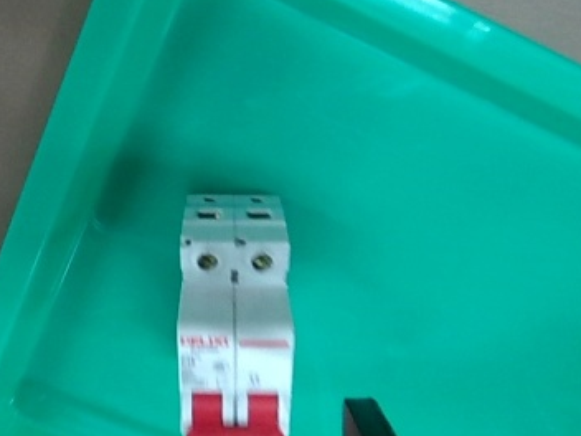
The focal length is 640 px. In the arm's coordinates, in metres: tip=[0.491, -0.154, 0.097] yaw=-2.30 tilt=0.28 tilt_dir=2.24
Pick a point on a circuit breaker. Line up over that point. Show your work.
Circuit breaker: pixel (235, 322)
Going straight down, the gripper lands at: (178, 239)
Error right in the image ≈ 0.021 m
Error up in the image ≈ 0.005 m (as if seen from straight overhead; perspective puts the point's pixel below the landing spot)
Image right, in the arm's axes = (cos(yaw), sin(yaw)) = (cos(-2.30), sin(-2.30)) = (-0.666, -0.746)
Image up, in the arm's axes = (-sin(yaw), cos(yaw)) = (0.746, -0.666)
Move = error right * image right + error up * image up = 0.021 * (-0.666, -0.746) + 0.005 * (0.746, -0.666) = (-0.010, -0.019) m
New position = tip + move = (0.491, -0.154) + (-0.010, -0.019) = (0.481, -0.173) m
Distance to move = sqrt((-0.010)^2 + (-0.019)^2) = 0.021 m
Lined up before the move (within 0.02 m)? 0.021 >= 0.02, so no
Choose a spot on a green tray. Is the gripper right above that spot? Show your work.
Green tray: pixel (491, 194)
Going straight down, the gripper lands at: (178, 239)
Error right in the image ≈ 0.117 m
Error up in the image ≈ 0.022 m
Image right, in the arm's axes = (cos(yaw), sin(yaw)) = (cos(-2.30), sin(-2.30)) = (-0.666, -0.746)
Image up, in the arm's axes = (-sin(yaw), cos(yaw)) = (0.746, -0.666)
Move = error right * image right + error up * image up = 0.117 * (-0.666, -0.746) + 0.022 * (0.746, -0.666) = (-0.062, -0.102) m
New position = tip + move = (0.491, -0.154) + (-0.062, -0.102) = (0.429, -0.256) m
Distance to move = sqrt((-0.062)^2 + (-0.102)^2) = 0.119 m
Lined up (within 0.02 m)? 0.119 >= 0.02, so no
